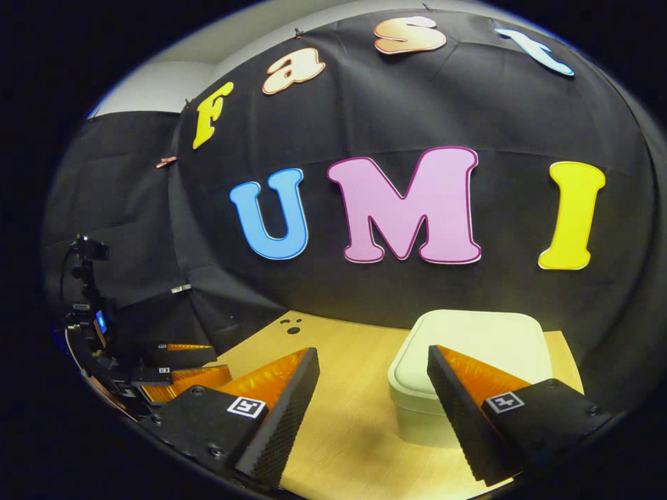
Nearer to camera: the bin at pixel (499, 338), or the point at (272, 191)? Tell me briefly.
Answer: The bin at pixel (499, 338).
Which object, the point at (486, 192) or the point at (520, 339), has more distance to the camera? Answer in a sentence.
Answer: I'd go with the point at (486, 192).
Range to the point at (460, 231)? Measure in inches. Answer in a sentence.
Answer: The depth is 16.9 inches.
Please tell me whether the point at (292, 146) or the point at (481, 171) is farther from the camera. Answer in a sentence.
Answer: That's the point at (292, 146).
Please give distance of the bin at pixel (499, 338) from the point at (357, 378). Measure in inches. Tell me briefly.
Answer: approx 16.5 inches
How far is the point at (481, 171) away from the point at (292, 146)? Measure in inches. Answer in a sentence.
Answer: The distance is about 19.0 inches.
What is the distance between the camera and the point at (357, 378)? Measure in inches. Tell me briefly.
Answer: Around 20.0 inches.
